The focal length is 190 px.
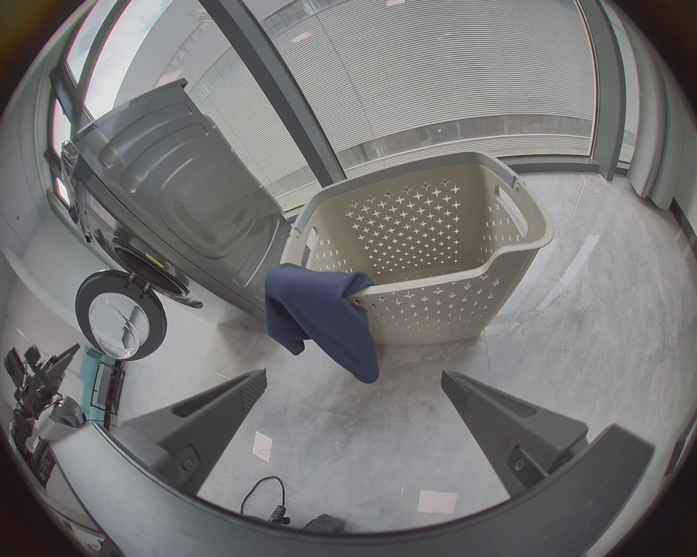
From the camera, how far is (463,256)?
0.471 meters

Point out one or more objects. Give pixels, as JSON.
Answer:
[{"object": "cable", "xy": [278, 514]}]

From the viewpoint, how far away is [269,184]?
39.58 inches

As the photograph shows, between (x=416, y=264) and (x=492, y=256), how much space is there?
394mm

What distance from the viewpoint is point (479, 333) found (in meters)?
0.380

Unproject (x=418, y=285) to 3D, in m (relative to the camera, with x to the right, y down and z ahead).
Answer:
(0.082, 0.009, 0.216)

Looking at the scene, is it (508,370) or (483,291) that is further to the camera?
(508,370)

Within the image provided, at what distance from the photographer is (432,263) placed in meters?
0.537

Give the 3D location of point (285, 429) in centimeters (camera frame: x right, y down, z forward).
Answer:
(-19.1, 45.9, 45.4)

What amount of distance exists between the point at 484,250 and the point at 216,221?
2.171 feet

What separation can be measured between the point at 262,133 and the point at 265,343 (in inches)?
38.53

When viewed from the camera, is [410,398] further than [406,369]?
No

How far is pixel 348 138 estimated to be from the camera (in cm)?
75.5

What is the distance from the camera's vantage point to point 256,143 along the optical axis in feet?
2.573

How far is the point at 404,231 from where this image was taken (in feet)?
1.485

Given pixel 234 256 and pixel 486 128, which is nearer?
pixel 234 256

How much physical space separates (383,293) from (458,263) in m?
0.392

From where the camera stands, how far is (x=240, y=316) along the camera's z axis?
551 millimetres
